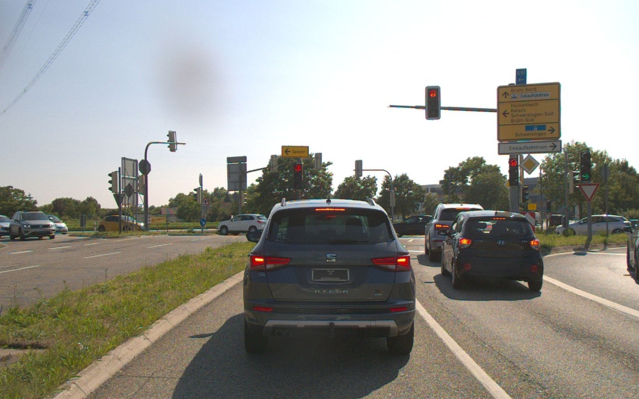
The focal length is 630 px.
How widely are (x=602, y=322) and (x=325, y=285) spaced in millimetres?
4763

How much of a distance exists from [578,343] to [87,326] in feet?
18.1

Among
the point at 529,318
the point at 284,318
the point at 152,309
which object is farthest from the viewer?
the point at 529,318

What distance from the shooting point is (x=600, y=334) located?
7.91 meters

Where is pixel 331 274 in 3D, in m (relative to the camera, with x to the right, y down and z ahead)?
(0.11, 0.69, 6.02)

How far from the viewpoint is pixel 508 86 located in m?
26.7

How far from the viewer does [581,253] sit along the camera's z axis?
2137 cm

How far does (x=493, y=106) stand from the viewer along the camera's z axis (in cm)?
2686

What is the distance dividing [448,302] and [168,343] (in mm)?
5094

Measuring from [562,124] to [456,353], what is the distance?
2155 cm

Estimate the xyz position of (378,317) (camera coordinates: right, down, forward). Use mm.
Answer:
(553, 1064, 5952)

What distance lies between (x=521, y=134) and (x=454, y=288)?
52.7 feet

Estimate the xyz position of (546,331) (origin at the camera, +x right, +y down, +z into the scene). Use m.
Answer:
(2.86, 1.59, 8.00)

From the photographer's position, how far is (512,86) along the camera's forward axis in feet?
87.6

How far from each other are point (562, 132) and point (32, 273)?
20614 millimetres

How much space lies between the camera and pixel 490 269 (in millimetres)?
11895

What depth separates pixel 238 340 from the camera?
7.17 metres

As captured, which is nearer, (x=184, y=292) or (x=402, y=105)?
(x=184, y=292)

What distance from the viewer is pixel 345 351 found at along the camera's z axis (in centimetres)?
646

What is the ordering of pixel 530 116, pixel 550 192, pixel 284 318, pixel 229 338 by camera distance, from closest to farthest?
pixel 284 318 → pixel 229 338 → pixel 530 116 → pixel 550 192

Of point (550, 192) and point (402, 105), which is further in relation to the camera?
point (550, 192)

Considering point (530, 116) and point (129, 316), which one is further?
point (530, 116)

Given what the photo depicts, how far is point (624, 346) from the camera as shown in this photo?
712cm
